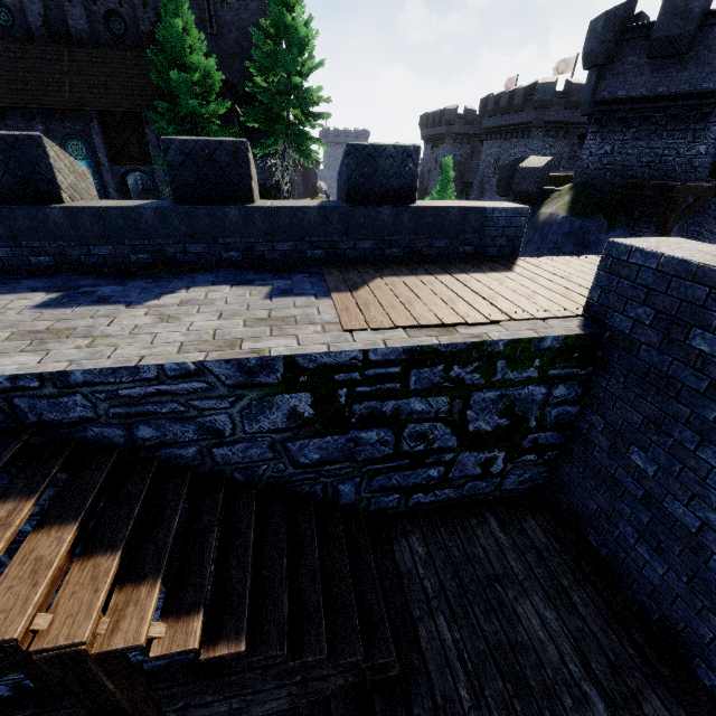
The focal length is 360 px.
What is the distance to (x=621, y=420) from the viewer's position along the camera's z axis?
4.31m

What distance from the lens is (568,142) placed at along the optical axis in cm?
3319

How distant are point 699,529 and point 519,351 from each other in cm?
240

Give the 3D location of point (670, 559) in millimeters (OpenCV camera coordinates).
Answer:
(3359, 2169, 3846)

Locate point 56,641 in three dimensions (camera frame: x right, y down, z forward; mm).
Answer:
(-2079, 1956, 2469)

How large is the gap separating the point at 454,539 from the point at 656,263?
4.16 metres

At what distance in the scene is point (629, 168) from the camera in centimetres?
1703

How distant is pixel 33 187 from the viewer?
5.66 meters

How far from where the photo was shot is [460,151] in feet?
165

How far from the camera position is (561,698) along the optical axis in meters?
3.57

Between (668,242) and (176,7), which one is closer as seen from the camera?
(668,242)

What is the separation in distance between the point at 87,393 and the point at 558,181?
3083cm

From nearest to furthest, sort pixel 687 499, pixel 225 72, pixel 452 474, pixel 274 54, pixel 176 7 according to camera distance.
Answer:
1. pixel 687 499
2. pixel 452 474
3. pixel 176 7
4. pixel 274 54
5. pixel 225 72

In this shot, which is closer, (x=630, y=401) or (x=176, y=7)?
(x=630, y=401)

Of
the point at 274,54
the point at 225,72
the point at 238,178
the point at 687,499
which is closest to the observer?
the point at 687,499

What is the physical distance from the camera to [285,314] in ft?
15.4

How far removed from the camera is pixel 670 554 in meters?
3.84

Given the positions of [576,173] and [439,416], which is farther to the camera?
[576,173]

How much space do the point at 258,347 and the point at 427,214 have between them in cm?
452

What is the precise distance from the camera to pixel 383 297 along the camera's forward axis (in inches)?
206

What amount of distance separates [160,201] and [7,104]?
2398 cm

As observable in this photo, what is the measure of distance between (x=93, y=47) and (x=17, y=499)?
96.2ft

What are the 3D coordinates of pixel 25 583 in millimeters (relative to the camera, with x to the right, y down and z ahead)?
(-2430, 1646, 2613)
